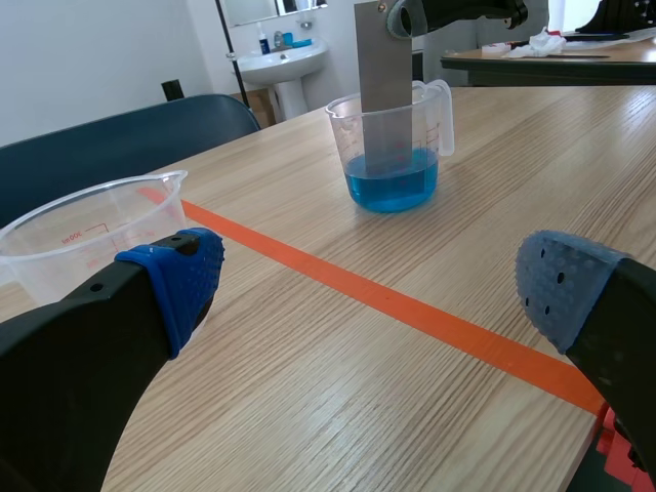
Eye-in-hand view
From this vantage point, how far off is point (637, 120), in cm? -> 42.8 centimetres
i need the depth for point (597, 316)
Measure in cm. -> 8.2 centimetres
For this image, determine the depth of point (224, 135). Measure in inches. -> 26.8 inches
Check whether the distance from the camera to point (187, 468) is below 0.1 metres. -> Nope
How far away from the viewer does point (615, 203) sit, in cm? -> 29.1 centimetres
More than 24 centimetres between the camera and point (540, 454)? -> Nope
